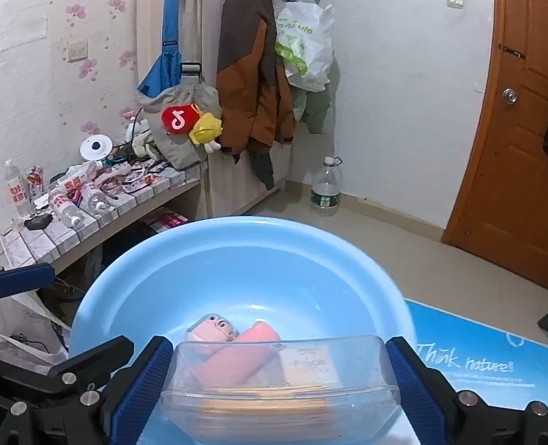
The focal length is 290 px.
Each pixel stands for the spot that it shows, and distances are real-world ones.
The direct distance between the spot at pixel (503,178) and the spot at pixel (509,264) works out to twenty inches.
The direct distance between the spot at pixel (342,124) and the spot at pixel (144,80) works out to forty inches.
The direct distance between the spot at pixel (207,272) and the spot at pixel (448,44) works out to fifty-seven inches.
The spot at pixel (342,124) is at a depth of fifty-eight inches.
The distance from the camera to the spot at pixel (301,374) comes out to four inches.
